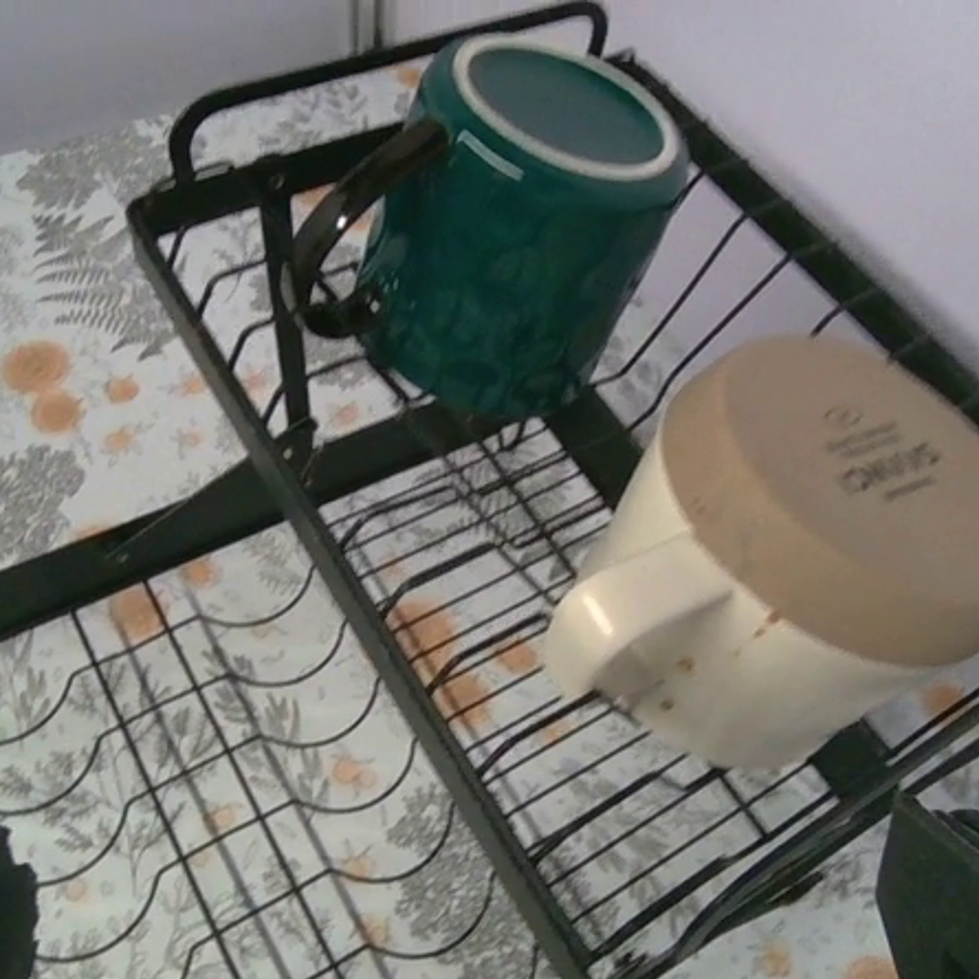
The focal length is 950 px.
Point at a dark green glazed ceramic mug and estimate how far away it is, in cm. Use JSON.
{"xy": [522, 185], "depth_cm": 25.1}
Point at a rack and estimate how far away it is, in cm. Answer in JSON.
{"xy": [302, 720], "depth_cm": 46.8}
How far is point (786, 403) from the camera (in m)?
0.22
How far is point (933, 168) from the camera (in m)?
0.42
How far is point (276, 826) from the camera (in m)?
0.44
